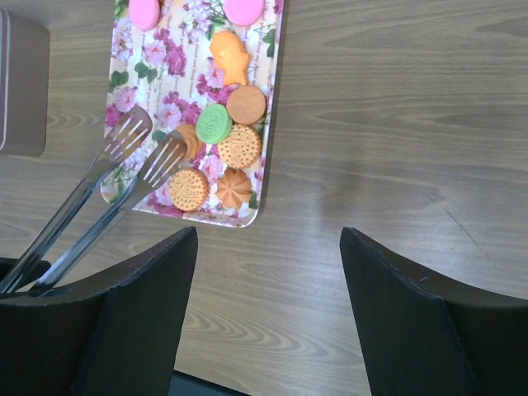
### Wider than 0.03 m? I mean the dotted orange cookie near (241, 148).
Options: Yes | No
Yes

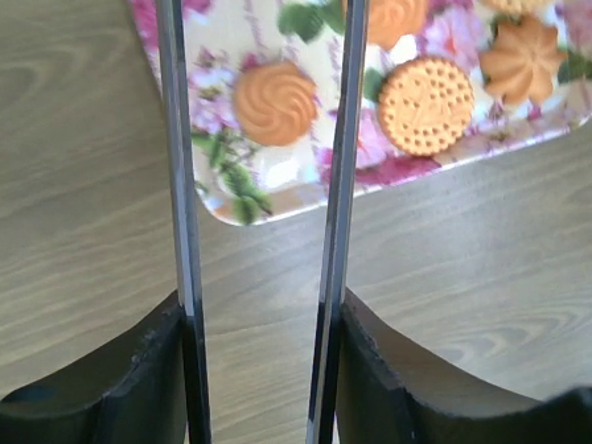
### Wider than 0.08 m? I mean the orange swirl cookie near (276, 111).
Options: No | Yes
No

